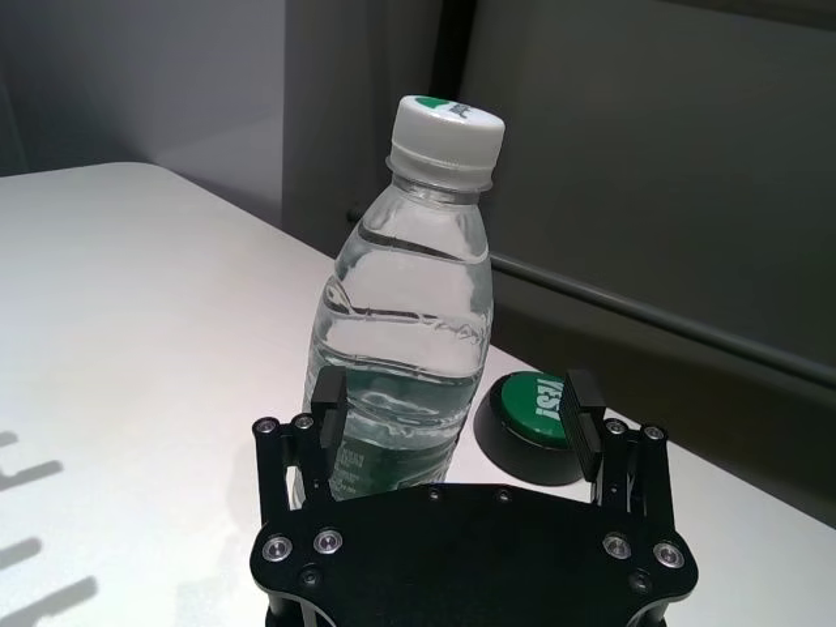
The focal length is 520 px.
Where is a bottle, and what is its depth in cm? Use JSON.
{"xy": [405, 314], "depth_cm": 15.3}
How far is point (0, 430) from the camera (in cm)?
29.5
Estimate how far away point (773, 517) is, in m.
0.340
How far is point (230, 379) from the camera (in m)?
0.364
